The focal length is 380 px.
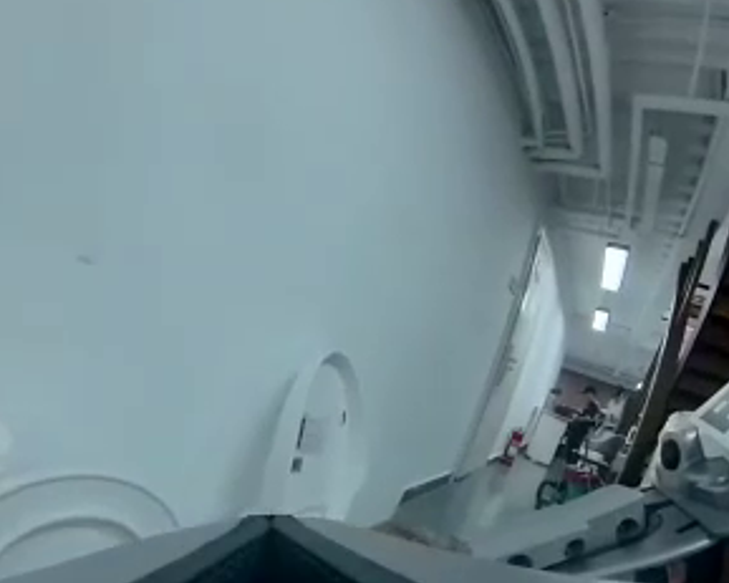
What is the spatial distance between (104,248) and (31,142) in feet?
0.685

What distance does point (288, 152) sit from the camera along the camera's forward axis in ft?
2.770

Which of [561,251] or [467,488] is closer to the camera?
[467,488]

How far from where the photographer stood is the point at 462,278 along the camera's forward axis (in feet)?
6.091

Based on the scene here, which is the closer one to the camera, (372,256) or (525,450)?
(372,256)

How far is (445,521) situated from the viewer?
2.132m

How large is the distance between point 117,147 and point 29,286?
10.76 inches

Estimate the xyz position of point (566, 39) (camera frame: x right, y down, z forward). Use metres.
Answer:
(0.912, -1.077, 1.503)

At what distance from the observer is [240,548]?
3.22 inches

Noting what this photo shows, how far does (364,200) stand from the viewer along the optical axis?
111.0cm

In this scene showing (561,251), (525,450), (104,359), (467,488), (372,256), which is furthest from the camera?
(525,450)

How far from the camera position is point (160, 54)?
55.8cm

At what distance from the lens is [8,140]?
385 millimetres

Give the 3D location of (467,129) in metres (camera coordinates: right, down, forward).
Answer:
(0.459, -0.688, 1.633)

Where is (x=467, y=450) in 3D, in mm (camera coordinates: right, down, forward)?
(805, 1157, 2753)

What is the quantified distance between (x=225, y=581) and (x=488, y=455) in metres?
3.798

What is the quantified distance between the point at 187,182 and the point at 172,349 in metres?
0.330

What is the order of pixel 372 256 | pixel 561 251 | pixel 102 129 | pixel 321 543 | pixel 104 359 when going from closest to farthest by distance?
pixel 321 543 → pixel 102 129 → pixel 104 359 → pixel 372 256 → pixel 561 251

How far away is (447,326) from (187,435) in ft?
4.380

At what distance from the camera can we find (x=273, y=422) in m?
0.964

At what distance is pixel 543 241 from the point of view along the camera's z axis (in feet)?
10.407

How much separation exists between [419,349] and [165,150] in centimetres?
127.6
